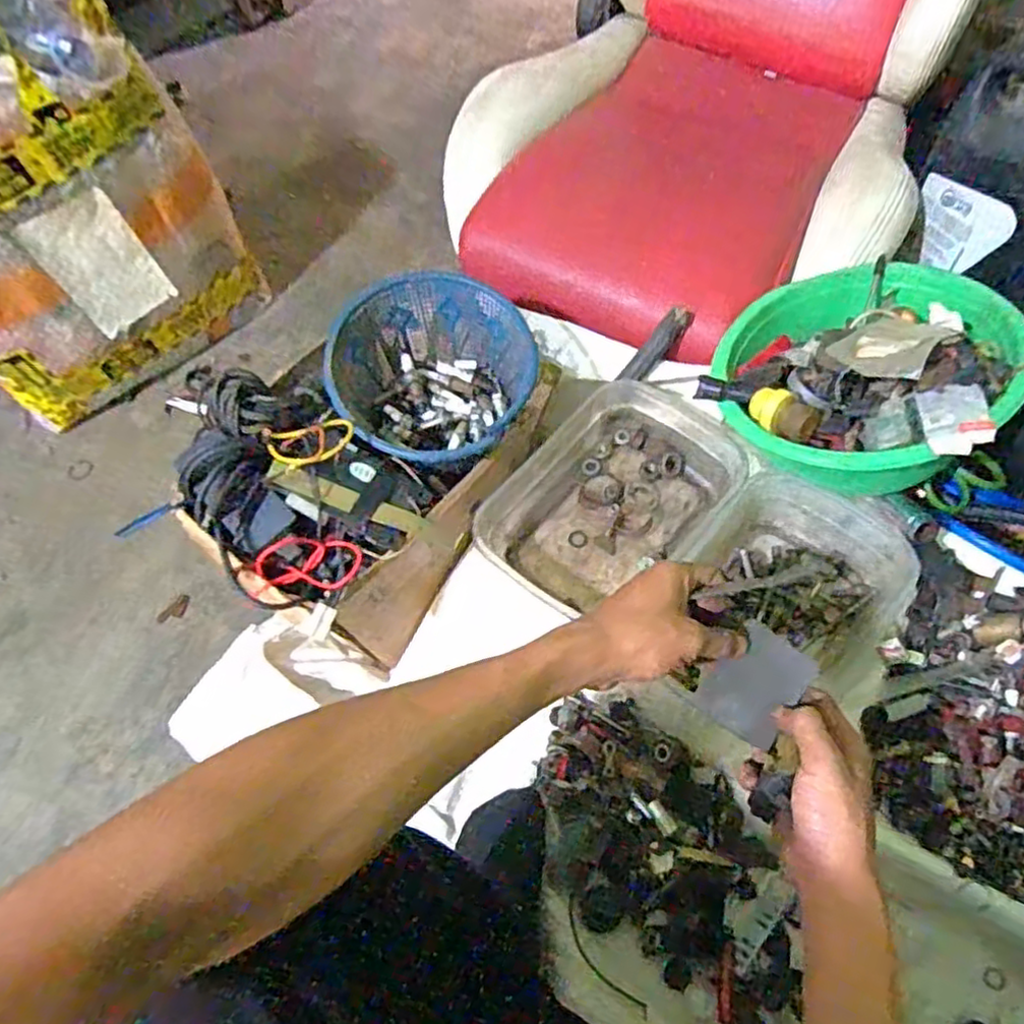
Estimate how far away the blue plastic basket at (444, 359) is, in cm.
67.2
